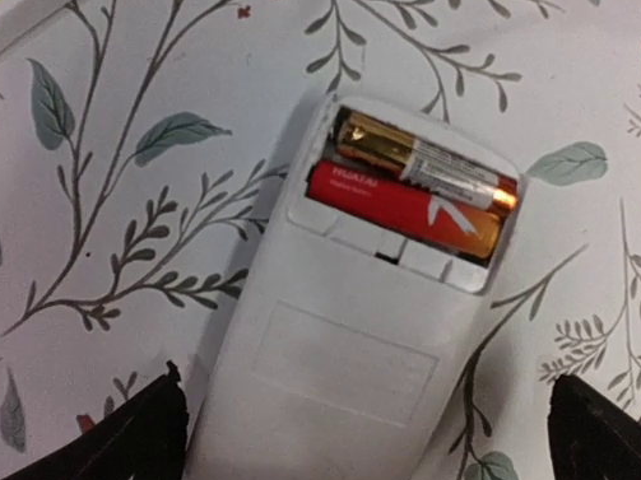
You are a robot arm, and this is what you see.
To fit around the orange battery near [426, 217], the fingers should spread 1.0 cm.
